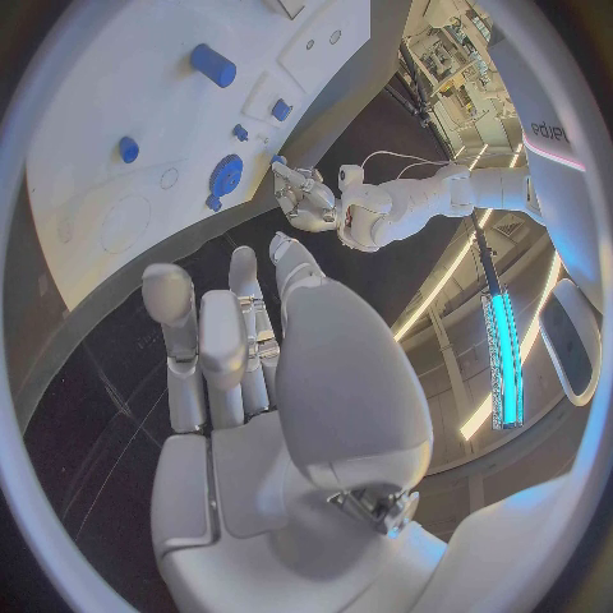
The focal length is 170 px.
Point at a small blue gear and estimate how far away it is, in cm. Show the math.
Position in the image: (226, 175)
Endpoints: (209, 205), (238, 156)
Span in pixels = sqrt((238 - 209)**2 + (205 - 156)**2) = 57 px
True span ~ 7.8 cm
Distance = focal length * true span / span in pixels = 170 * 7.8 / 57 = 23.3 cm
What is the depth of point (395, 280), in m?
1.207
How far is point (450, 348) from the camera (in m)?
1.832
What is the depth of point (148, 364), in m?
0.511
